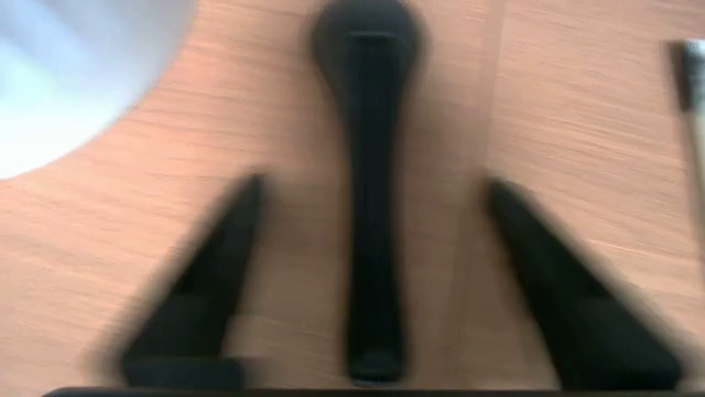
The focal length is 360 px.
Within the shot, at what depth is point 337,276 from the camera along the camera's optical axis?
146 millimetres

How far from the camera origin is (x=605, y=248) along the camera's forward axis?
0.15 meters

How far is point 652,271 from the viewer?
14.8 cm

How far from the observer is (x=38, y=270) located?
14.3 cm

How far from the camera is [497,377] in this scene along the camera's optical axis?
0.14 metres

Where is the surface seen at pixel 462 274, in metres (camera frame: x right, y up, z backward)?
(0.045, -0.031, -0.145)

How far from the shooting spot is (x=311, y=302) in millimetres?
145

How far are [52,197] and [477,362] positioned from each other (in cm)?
18.6

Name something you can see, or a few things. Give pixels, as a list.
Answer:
- black spoon [369, 199]

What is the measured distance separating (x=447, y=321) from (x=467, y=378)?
0.02 meters

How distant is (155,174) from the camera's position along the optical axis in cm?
15.5

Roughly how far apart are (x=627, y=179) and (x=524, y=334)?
79mm

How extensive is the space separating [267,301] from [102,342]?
0.07 m

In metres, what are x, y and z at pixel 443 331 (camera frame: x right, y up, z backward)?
(0.037, -0.054, -0.144)

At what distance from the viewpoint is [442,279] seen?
0.14m
